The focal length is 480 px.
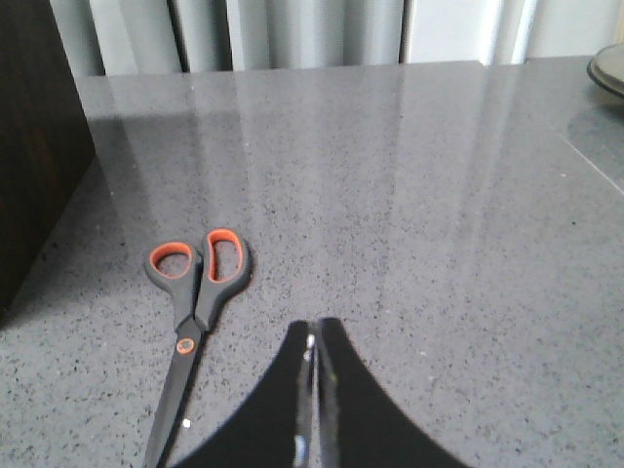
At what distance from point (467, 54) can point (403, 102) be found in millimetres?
191

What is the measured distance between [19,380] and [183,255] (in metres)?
0.13

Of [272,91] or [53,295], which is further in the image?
[272,91]

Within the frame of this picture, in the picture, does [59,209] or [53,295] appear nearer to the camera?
[53,295]

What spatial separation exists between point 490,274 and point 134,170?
0.35 meters

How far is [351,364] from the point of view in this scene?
0.294 ft

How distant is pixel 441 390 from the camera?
10.92 inches

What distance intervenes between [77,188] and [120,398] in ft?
0.82

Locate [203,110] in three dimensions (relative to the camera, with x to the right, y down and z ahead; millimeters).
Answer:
(-142, -143, 606)

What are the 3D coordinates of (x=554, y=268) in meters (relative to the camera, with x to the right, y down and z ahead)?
(0.178, 0.033, 0.359)

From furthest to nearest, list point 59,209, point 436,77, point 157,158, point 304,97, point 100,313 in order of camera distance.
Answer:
point 436,77
point 304,97
point 157,158
point 59,209
point 100,313

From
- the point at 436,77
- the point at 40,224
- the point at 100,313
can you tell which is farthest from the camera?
the point at 436,77

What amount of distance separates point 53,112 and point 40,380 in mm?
231

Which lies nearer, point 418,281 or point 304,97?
point 418,281

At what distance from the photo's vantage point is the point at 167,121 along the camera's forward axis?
0.58m

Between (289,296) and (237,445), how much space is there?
27.5 cm

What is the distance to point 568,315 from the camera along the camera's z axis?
12.67 inches

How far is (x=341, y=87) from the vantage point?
66.3 centimetres

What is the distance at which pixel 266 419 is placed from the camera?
73mm

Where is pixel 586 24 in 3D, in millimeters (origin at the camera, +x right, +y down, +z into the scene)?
(399, -294, 710)

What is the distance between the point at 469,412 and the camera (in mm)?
267

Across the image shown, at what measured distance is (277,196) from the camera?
1.457ft

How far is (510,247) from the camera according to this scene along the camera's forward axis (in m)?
0.38
